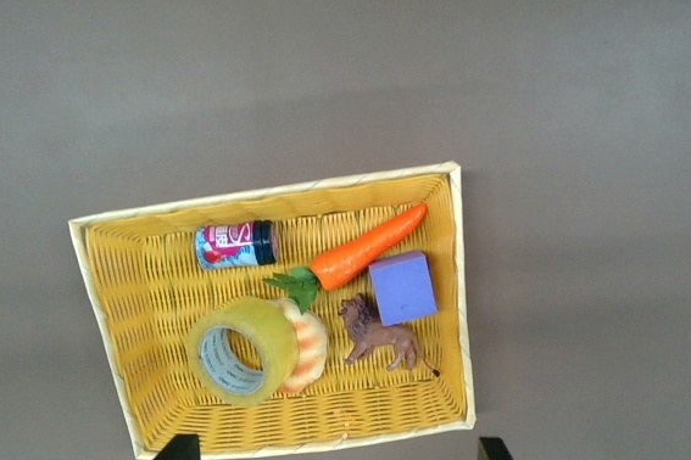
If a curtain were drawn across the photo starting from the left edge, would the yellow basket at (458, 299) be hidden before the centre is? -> no
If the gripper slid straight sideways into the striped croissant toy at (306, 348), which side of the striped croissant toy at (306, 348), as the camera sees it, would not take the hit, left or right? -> left
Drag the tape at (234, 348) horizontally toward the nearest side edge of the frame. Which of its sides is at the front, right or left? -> left
